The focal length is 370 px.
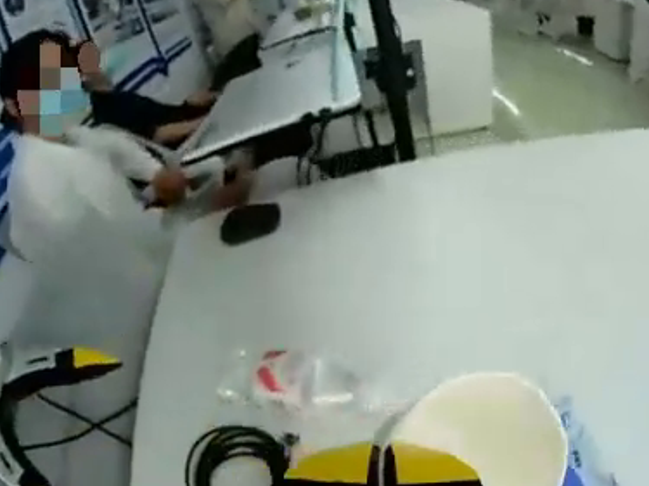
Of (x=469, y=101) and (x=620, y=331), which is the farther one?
(x=469, y=101)

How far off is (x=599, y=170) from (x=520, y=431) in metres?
0.534

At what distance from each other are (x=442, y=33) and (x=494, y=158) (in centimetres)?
142.1

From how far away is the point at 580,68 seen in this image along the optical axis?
2554mm

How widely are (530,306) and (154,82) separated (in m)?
3.807

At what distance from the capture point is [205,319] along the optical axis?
448mm

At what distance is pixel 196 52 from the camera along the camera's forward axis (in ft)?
13.229

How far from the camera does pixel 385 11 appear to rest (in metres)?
0.486

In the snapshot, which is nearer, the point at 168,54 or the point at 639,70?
the point at 639,70

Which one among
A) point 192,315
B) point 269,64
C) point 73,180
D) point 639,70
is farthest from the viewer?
point 639,70

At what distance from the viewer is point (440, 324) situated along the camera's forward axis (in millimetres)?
351

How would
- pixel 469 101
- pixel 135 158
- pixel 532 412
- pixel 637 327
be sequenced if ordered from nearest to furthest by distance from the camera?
pixel 532 412 → pixel 637 327 → pixel 135 158 → pixel 469 101

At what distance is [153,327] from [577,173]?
0.667 meters

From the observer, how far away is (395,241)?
45.3 cm

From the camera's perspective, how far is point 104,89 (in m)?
1.317

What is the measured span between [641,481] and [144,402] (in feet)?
1.757

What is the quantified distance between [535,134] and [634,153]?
1687 millimetres

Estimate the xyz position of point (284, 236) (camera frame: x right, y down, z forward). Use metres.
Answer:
(-0.057, -0.010, 0.520)

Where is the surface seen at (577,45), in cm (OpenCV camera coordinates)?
(281.3, -243.8, 305.9)

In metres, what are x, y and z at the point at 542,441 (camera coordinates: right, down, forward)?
(0.078, 0.072, 0.101)

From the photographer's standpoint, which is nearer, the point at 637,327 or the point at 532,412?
the point at 532,412

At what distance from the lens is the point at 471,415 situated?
10.8 cm

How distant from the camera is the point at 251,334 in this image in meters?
0.409
